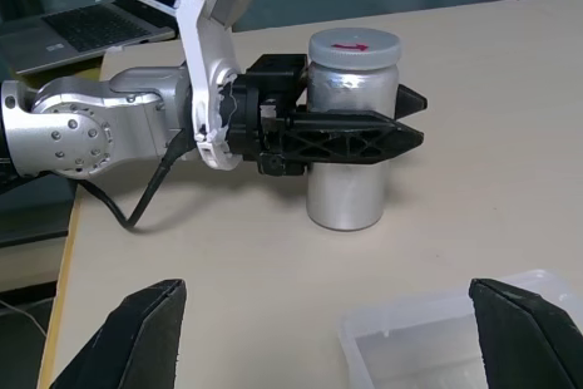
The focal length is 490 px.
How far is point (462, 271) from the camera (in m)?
0.290
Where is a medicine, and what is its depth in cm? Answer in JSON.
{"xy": [352, 68], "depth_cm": 27.3}
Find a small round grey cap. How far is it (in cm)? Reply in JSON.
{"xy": [339, 48], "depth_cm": 27.3}
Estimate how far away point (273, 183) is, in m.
0.385
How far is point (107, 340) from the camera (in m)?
0.093
